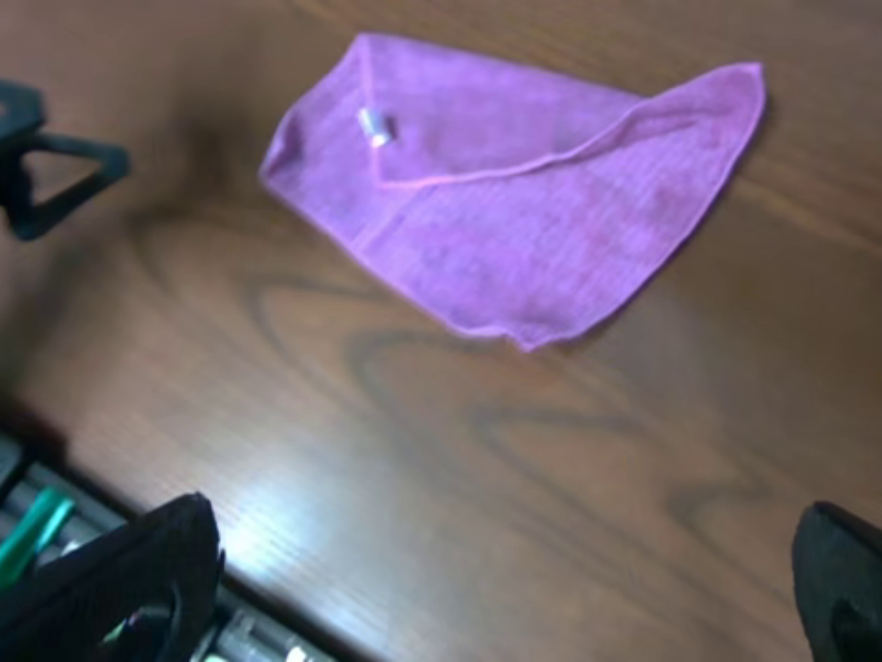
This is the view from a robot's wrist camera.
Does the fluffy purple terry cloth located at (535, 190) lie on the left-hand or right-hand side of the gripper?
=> right
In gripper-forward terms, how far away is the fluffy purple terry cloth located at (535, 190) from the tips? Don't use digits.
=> thirty-seven centimetres
